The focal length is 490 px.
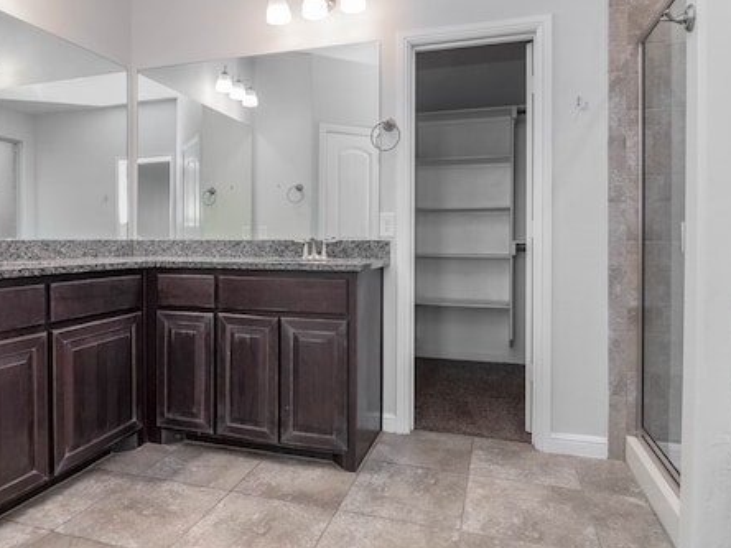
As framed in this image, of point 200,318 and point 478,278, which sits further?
point 478,278

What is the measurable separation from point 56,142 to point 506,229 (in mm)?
3363

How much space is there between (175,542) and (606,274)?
6.90 ft

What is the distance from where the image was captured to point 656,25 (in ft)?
6.65

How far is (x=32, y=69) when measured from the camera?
2.29m

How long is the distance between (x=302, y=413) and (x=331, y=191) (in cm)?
117

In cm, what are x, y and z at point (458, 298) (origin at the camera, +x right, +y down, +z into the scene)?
(80, 20, 435)

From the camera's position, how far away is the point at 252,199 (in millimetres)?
2757

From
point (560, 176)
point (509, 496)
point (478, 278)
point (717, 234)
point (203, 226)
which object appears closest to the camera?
point (717, 234)

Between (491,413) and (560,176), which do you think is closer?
(560,176)

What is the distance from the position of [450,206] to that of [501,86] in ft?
3.44

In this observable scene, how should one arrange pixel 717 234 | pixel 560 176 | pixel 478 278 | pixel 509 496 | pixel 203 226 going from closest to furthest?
1. pixel 717 234
2. pixel 509 496
3. pixel 560 176
4. pixel 203 226
5. pixel 478 278

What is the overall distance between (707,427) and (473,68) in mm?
2753

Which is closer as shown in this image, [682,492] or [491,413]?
[682,492]

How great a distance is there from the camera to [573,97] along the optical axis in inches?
92.4

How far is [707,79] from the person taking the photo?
1261 mm

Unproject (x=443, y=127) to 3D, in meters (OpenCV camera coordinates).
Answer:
(0.69, -1.31, 4.33)

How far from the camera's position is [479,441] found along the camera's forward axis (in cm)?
258

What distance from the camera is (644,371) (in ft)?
7.66

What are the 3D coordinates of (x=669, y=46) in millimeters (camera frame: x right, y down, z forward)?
(1174, -887, 1932)

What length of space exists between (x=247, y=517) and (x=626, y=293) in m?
1.90

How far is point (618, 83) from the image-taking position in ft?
7.51

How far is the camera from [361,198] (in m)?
2.62
